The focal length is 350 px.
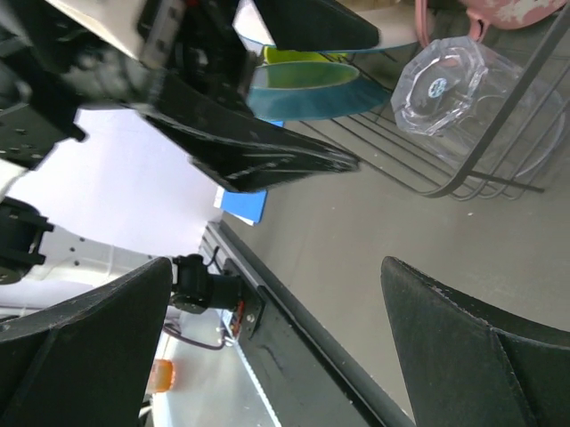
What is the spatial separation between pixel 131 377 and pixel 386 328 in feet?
0.998

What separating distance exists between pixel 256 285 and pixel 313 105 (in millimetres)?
366

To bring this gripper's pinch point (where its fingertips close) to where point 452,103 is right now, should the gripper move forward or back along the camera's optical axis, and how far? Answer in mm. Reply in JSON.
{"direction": "forward", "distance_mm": 66}

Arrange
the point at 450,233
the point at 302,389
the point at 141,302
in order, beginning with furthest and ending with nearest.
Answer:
the point at 302,389 → the point at 450,233 → the point at 141,302

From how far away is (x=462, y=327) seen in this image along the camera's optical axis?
83 mm

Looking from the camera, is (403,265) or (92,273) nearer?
(403,265)

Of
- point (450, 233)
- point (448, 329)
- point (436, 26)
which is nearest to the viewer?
point (448, 329)

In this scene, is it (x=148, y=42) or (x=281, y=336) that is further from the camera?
(x=281, y=336)

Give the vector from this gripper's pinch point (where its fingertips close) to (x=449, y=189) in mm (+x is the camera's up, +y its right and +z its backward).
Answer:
(36, 104, -63)

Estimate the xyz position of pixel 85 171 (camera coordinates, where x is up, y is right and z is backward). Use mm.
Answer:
(101, -442, -769)

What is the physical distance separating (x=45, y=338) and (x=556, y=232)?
304 millimetres

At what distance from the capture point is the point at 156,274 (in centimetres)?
12.9

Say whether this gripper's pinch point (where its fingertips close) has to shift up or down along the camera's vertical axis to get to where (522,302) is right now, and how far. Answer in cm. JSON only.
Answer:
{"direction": "down", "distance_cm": 4.4}

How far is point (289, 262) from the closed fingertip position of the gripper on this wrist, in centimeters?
40.2

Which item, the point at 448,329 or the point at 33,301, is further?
the point at 33,301

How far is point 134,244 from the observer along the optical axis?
0.864 m

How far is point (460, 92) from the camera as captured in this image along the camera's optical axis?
0.695ft

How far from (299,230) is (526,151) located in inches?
12.69

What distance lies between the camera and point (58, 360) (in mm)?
73

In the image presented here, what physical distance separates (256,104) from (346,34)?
0.131m

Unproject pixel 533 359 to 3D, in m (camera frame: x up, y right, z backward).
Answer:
(-0.025, 0.043, -0.060)

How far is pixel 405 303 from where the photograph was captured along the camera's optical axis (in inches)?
4.75

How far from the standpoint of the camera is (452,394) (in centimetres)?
8.8

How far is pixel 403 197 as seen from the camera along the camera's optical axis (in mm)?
378

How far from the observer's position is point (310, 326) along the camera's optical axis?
1.586 feet

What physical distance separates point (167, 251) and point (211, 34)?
0.774m

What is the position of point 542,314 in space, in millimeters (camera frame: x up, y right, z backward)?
(-70, 185, -247)
